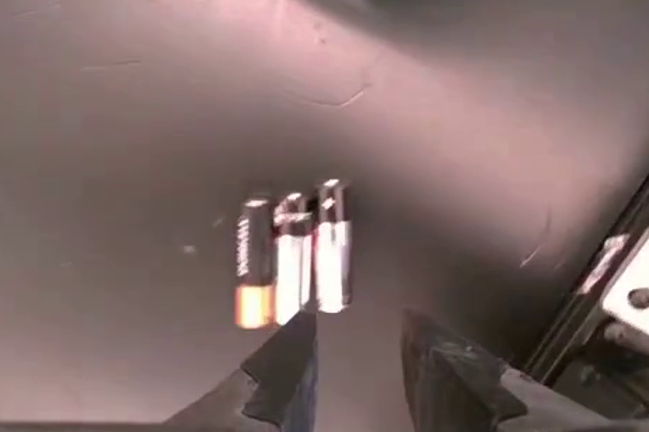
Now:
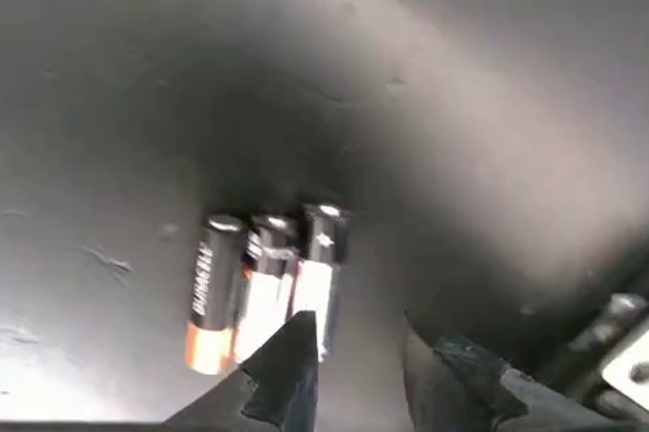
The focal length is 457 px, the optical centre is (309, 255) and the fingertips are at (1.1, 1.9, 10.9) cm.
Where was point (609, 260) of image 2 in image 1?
[589, 211]
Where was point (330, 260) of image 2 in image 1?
[340, 219]
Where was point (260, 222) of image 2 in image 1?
[281, 198]
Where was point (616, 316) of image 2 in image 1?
[607, 257]
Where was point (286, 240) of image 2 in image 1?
[302, 205]
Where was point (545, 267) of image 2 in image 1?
[535, 225]
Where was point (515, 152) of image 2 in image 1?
[477, 128]
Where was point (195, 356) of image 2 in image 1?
[242, 312]
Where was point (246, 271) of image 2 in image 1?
[274, 236]
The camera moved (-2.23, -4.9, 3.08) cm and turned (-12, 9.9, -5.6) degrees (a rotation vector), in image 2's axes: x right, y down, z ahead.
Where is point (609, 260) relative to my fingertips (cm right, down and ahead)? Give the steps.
Match in image 1: (589, 211)
Lens distortion: small
Corrected for the turn = (589, 211) rotated by (12, -9.9, 5.6) degrees = (505, 142)
Parallax in y = 142 - 260 = -118 px
Pixels from centre = 142 - 255 = -113 px
Depth = (focal length * move down - pixels from centre * move ahead) / parallax = (457 * (-4.9) - (-113) * 3.08) / (-118) = (-2239.3 - (-348.04)) / (-118) = -1891.26 / (-118) = 16.0 cm
Right of the camera = (x - centre x) * depth / focal length = (609 - 309) * 16.0 / 457 = 10.5 cm
Down from the camera = (y - centre y) * depth / focal length = (260 - 255) * 16.0 / 457 = 0.2 cm
Offset = (right, down, depth) - fingertips = (10.5, 0.2, 16.0) - (1.1, 1.9, 10.9) = (9.4, -1.7, 5.1) cm
Is that point where the fingertips would close? no
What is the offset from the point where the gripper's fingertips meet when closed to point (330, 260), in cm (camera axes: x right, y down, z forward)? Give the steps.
Match in image 1: (340, 219)
Lens distortion: small
Corrected for the turn = (340, 219) rotated by (12, -9.9, 5.6) degrees = (269, 119)
Parallax in y = 119 - 260 = -141 px
Pixels from centre = 119 - 255 = -136 px
Depth = (focal length * move down - pixels from centre * move ahead) / parallax = (457 * (-4.9) - (-136) * 3.08) / (-141) = (-2239.3 - (-418.88)) / (-141) = -1820.42 / (-141) = 12.9 cm
Right of the camera = (x - centre x) * depth / focal length = (330 - 309) * 12.9 / 457 = 0.6 cm
Down from the camera = (y - centre y) * depth / focal length = (260 - 255) * 12.9 / 457 = 0.1 cm
Offset = (right, down, depth) - fingertips = (0.6, 0.1, 12.9) - (1.1, 1.9, 10.9) = (-0.5, -1.8, 2.0) cm
Is that point where the fingertips would close? no
